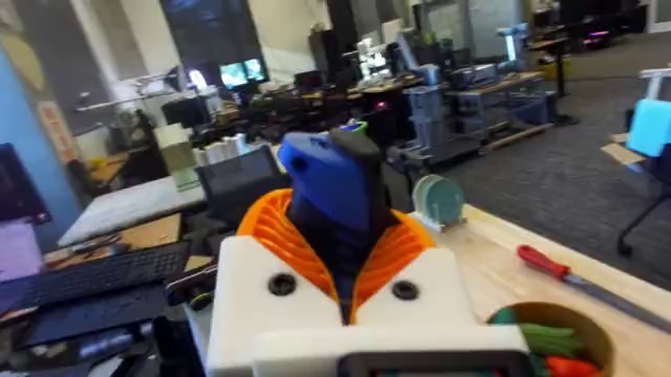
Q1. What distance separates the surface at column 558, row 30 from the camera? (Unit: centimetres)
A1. 590.7 centimetres

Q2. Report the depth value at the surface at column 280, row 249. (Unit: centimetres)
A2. 15.7 centimetres

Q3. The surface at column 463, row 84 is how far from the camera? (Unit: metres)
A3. 4.880 metres

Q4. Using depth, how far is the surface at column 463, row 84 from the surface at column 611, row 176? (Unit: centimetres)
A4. 219.4 centimetres

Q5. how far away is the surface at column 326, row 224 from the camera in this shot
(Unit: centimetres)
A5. 17.0 centimetres

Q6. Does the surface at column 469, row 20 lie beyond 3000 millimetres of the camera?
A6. yes

